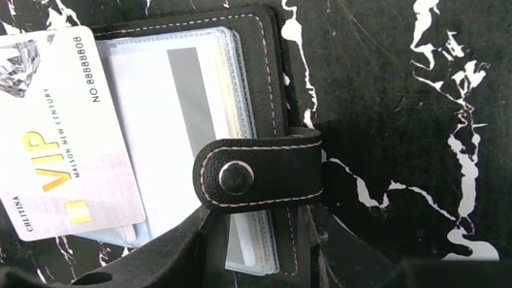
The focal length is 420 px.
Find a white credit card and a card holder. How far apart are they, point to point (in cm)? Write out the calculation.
White credit card: at (49, 144), depth ≈ 16.0 cm
Card holder: at (252, 21), depth ≈ 13.1 cm
Offset across the image ≈ 8.8 cm
Depth offset = 16.0 − 13.1 = 2.9 cm
Distance = √(offset across the image² + depth offset²) = √(8.8² + 2.9²) = 9.3 cm
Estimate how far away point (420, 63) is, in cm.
11.6
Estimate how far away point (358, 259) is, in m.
0.086
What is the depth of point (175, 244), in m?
0.095
